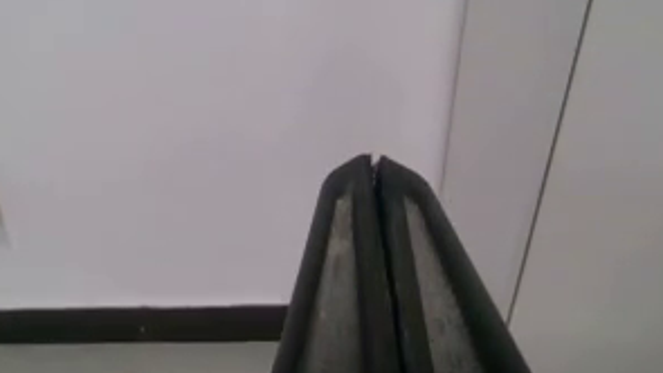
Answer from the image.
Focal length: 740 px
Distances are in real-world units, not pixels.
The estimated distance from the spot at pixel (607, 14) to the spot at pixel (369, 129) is 12.9 inches.
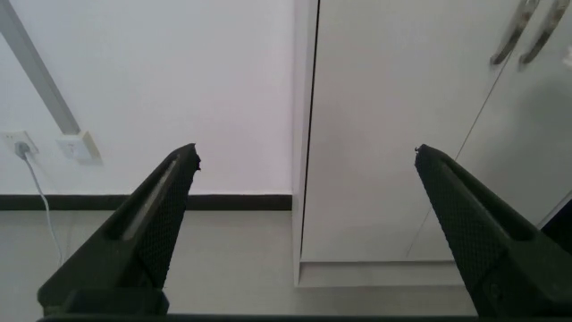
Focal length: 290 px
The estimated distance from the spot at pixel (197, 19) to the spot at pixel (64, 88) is 11.5 inches.
